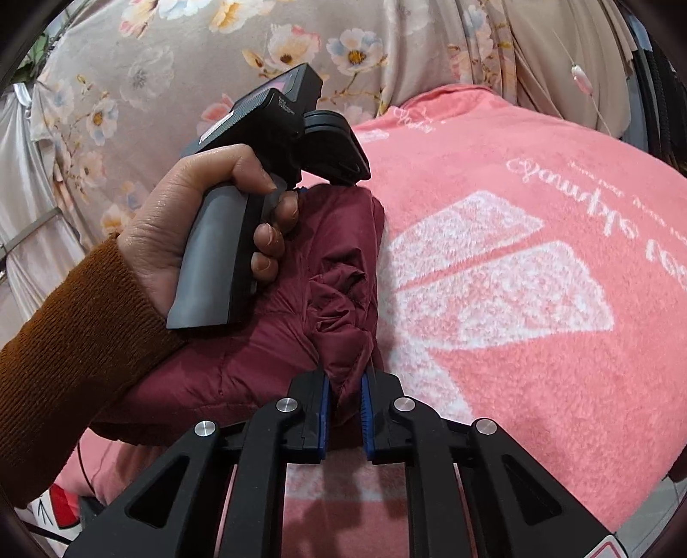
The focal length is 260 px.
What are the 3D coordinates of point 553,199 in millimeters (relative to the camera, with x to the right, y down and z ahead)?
(196, -83, 183)

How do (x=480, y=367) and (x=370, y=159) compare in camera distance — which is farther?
(x=370, y=159)

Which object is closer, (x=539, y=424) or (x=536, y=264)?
(x=539, y=424)

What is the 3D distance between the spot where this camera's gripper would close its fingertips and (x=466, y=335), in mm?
65

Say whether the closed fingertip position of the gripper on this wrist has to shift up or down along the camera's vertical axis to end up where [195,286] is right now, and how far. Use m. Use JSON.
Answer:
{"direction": "up", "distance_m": 0.037}

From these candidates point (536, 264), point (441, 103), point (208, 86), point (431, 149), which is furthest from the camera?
point (441, 103)

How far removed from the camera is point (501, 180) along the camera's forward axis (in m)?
0.236

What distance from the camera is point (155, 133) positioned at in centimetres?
55.4

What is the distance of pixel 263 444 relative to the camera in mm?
60

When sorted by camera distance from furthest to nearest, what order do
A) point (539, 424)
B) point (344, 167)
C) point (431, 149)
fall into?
point (431, 149), point (344, 167), point (539, 424)

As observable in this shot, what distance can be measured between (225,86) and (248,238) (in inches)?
28.69

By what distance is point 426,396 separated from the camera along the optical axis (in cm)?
11.8

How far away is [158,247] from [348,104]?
792 millimetres

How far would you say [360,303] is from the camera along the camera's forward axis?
0.125 meters

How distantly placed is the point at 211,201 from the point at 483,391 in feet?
0.534

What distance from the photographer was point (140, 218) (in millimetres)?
103

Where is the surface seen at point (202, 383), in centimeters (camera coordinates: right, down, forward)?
(-6.8, 4.5, 10.7)

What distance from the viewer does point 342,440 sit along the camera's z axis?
11.3 centimetres

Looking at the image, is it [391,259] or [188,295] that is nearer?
[188,295]

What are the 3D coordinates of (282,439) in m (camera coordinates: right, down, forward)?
(-0.018, 0.044, 0.067)

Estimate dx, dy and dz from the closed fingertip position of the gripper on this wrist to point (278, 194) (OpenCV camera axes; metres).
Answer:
(-0.044, -0.096, 0.030)

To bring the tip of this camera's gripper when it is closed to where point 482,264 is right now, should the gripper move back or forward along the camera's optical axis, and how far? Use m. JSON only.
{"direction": "forward", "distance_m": 0.035}

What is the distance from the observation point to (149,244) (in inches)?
4.05

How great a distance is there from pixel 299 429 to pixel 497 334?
109 mm

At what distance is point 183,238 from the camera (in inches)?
4.59

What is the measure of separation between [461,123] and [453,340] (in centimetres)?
56.5
